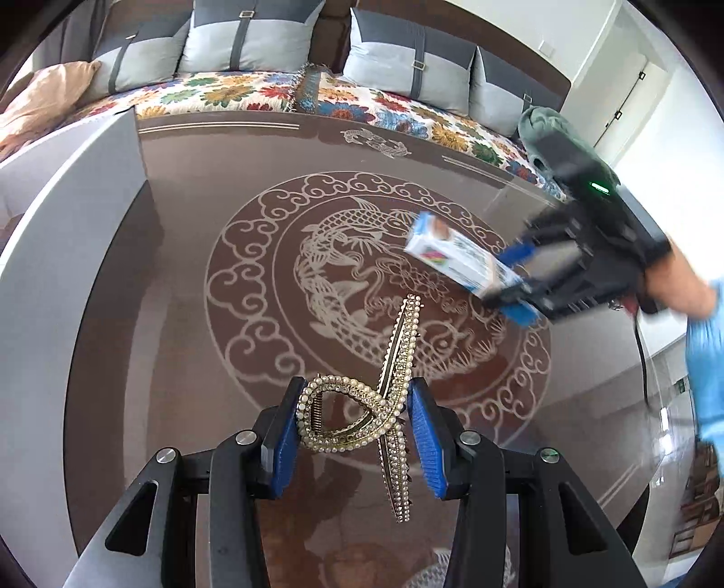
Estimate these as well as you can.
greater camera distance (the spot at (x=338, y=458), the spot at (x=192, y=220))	The spot at (x=192, y=220)
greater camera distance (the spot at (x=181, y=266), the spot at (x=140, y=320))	The spot at (x=181, y=266)
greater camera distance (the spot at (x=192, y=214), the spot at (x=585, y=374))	The spot at (x=585, y=374)
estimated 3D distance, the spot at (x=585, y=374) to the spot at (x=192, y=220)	48.0 cm
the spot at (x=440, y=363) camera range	21.3 cm
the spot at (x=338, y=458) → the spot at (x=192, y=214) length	24.8 cm
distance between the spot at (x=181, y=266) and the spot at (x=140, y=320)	5.7 cm
